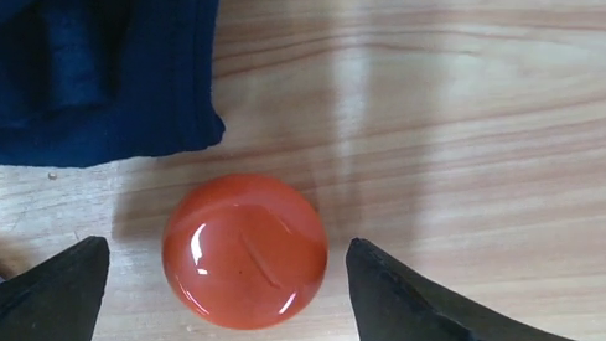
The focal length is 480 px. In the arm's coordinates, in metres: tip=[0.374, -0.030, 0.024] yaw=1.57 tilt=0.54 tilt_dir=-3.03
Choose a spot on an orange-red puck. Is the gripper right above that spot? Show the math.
Orange-red puck: pixel (243, 241)
Spot straight below the gripper: (225, 251)
Gap right in the picture: about 0.006 m
Gap up in the picture: about 0.010 m
Picture right, in the arm's axes = (cos(yaw), sin(yaw)) = (cos(1.57), sin(1.57)) = (0.001, 1.000)
Picture up, in the arm's axes = (-sin(yaw), cos(yaw)) = (-1.000, 0.001)
Move = gap right * picture right + gap up * picture up = 0.006 * (0.001, 1.000) + 0.010 * (-1.000, 0.001) = (-0.010, 0.006) m
Goal = tip + move = (0.374, -0.030) + (-0.010, 0.006) = (0.364, -0.024) m
Distance to move = sqrt((-0.010)^2 + 0.006^2) = 0.012 m
Lined up (within 0.02 m)? 0.012 < 0.02, so yes
